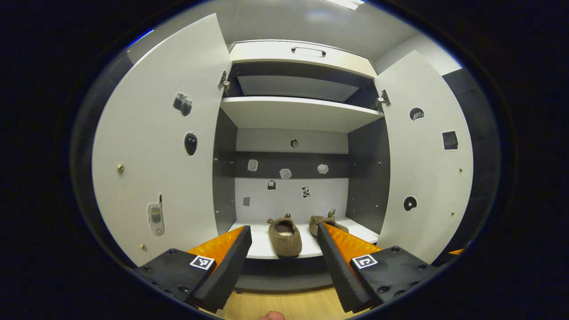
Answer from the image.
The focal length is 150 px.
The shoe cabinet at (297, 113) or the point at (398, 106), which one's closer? the point at (398, 106)
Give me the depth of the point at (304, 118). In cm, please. approximately 46.1 centimeters
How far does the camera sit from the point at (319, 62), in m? approximately 0.332 meters
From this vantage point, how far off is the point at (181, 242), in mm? approximately 138 millimeters
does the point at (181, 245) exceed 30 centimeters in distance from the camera no
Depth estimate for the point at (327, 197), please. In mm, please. approximately 603 millimeters
